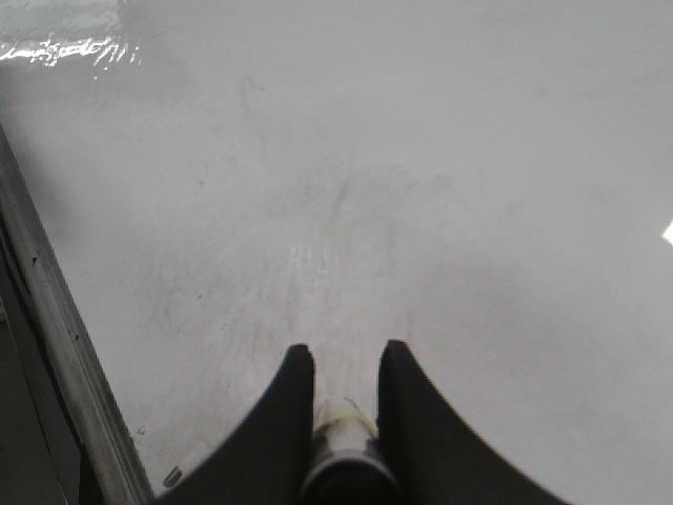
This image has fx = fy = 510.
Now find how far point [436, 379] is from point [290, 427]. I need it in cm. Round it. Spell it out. Fourteen centimetres.
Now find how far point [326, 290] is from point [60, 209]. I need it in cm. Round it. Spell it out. Nineteen centimetres.
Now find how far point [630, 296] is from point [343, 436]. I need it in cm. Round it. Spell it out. Twelve centimetres.
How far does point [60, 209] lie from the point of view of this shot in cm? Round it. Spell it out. Thirty-one centimetres.
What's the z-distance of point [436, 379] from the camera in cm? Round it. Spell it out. Twenty-one centimetres.
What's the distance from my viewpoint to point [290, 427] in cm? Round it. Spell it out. Eight centimetres.
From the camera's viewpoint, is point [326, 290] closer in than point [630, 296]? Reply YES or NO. NO.
